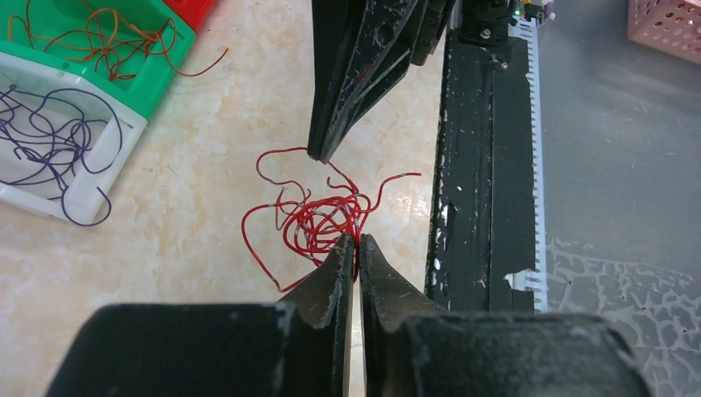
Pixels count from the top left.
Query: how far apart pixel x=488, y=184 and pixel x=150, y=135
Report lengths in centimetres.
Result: 38.9
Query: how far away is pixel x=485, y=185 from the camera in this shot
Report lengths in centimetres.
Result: 42.2
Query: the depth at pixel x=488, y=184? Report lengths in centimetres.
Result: 42.3
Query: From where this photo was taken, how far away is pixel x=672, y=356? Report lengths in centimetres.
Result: 37.7
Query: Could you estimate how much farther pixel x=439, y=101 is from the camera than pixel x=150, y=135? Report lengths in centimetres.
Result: 6.6
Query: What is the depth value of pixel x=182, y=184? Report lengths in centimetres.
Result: 37.7
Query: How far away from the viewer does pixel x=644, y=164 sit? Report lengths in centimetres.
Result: 45.8
